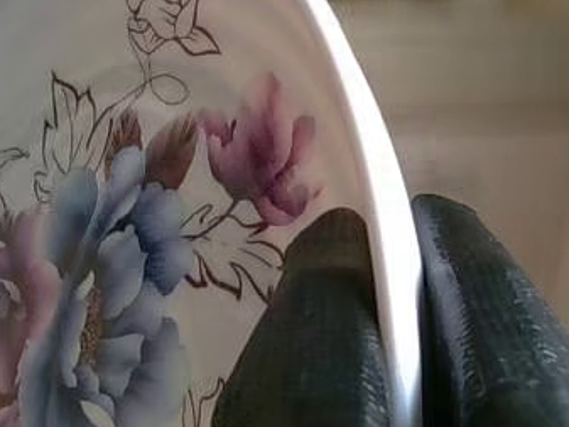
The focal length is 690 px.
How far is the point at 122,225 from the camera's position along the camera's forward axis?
145mm

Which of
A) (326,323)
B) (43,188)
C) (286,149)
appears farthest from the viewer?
(43,188)

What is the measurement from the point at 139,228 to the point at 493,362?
96 millimetres

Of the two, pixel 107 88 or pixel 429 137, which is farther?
pixel 429 137

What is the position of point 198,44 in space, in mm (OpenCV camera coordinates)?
(-17, -34, 137)

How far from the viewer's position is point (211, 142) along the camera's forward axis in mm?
134

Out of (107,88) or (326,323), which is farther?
(107,88)

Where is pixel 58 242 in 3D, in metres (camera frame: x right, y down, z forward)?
(-0.051, 0.006, 0.158)

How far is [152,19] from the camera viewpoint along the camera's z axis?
5.73 inches

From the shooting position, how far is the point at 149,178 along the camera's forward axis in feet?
0.471

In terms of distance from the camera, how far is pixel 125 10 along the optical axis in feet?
0.494

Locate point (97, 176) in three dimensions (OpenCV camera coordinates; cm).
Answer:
(-4.1, -0.9, 15.5)

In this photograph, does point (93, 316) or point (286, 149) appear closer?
point (286, 149)

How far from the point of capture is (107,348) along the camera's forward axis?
0.456 ft

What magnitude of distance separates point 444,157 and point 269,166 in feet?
1.538

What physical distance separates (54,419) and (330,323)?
10.0 cm

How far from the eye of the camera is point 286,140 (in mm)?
119

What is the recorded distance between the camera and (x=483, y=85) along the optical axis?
54.6cm

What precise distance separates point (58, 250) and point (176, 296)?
0.040 metres

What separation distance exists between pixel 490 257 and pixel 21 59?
14.1 cm

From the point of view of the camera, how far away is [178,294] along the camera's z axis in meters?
0.132

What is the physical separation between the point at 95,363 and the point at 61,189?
44mm

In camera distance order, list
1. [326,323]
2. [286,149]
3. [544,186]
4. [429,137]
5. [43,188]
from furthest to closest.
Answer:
[544,186], [429,137], [43,188], [286,149], [326,323]
